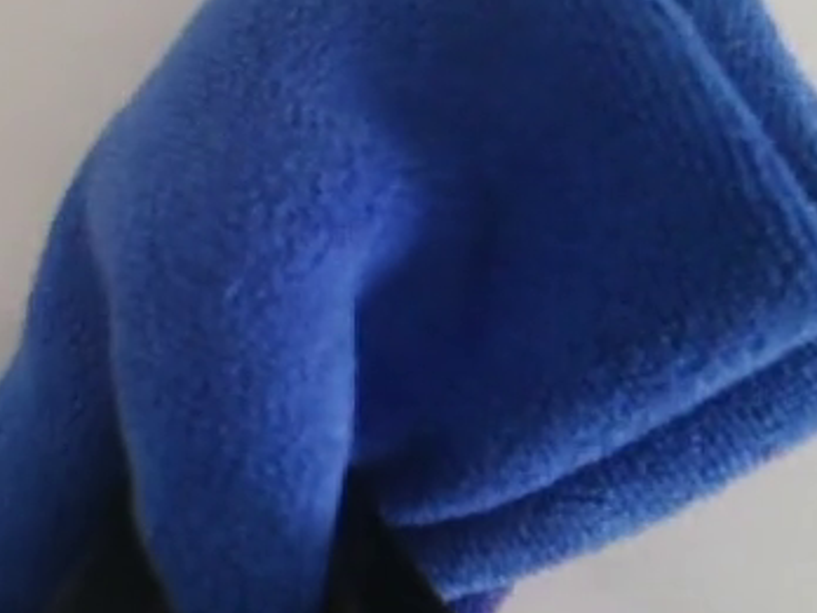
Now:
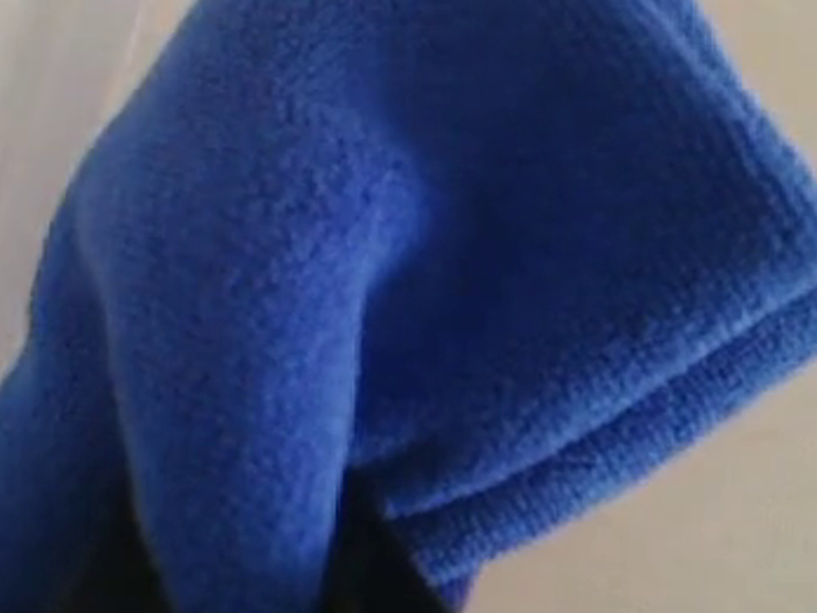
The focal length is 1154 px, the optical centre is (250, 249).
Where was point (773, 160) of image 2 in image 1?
moved
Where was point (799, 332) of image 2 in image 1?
moved
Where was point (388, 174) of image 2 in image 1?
moved
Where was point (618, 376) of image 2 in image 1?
moved
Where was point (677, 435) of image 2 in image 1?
moved
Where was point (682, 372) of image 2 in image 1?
moved
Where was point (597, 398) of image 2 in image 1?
moved
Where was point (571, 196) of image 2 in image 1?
moved
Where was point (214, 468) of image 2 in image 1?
moved
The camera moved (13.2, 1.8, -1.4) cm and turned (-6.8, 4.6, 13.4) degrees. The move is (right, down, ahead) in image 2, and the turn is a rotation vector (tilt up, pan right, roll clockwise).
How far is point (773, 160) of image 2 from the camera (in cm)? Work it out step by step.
In image 1: it moved, so can't triangulate
Estimated depth ~ 11.0 cm
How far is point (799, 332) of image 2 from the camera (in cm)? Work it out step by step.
In image 1: it moved, so can't triangulate
Estimated depth ~ 11.8 cm
